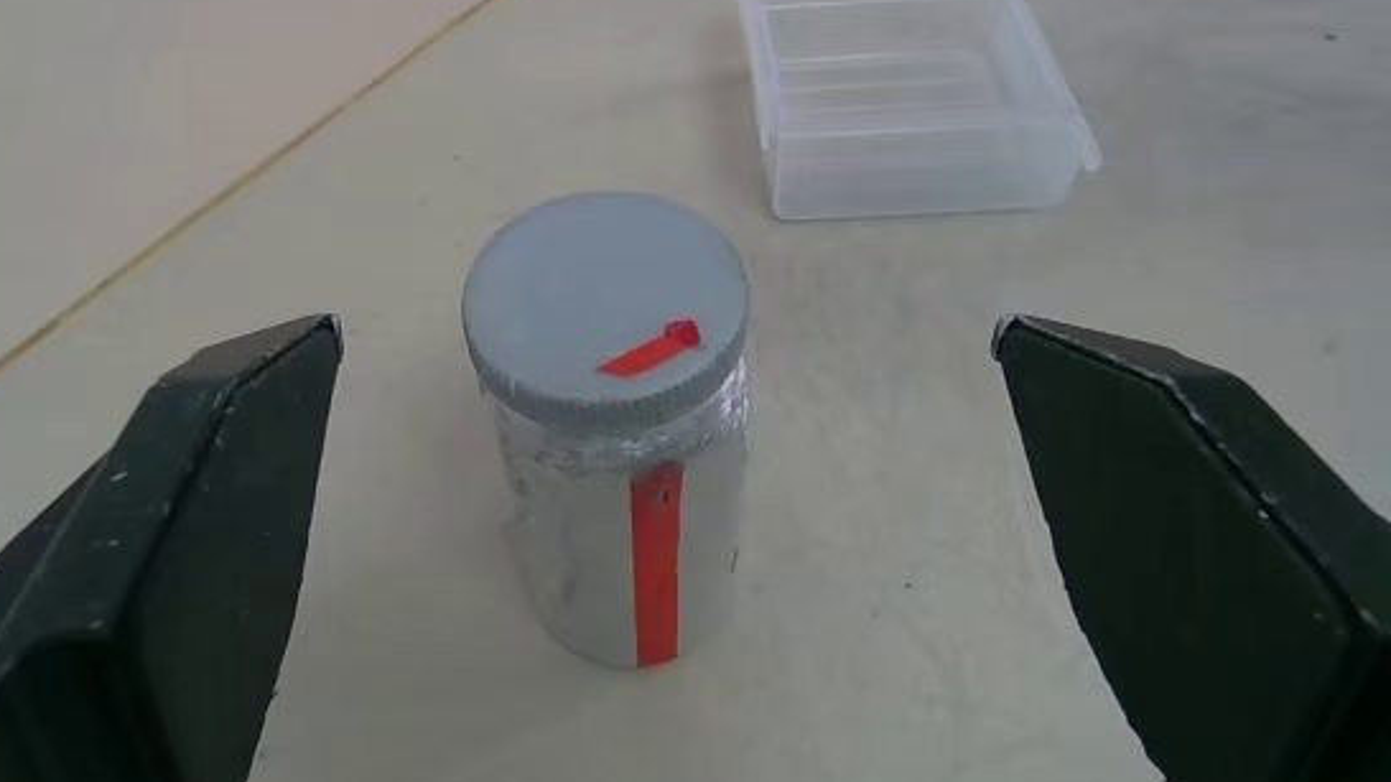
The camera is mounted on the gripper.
In the real world, how wide is the lid in inches?
1.8
